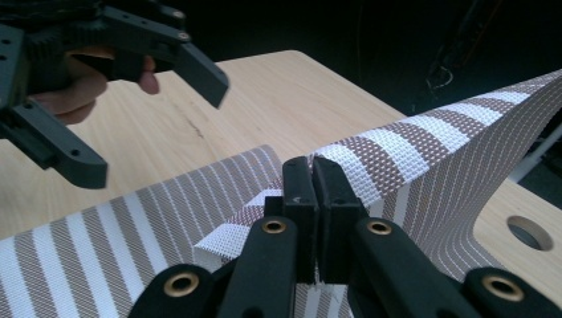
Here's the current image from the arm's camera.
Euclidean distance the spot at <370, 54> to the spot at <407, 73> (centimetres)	21
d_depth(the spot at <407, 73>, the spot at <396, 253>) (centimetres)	135
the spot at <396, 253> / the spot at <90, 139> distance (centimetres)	41
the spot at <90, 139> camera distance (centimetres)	37
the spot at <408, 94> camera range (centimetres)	145
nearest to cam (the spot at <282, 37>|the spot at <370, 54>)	spot at <282, 37>
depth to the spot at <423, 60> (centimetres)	134
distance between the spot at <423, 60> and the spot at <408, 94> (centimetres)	18
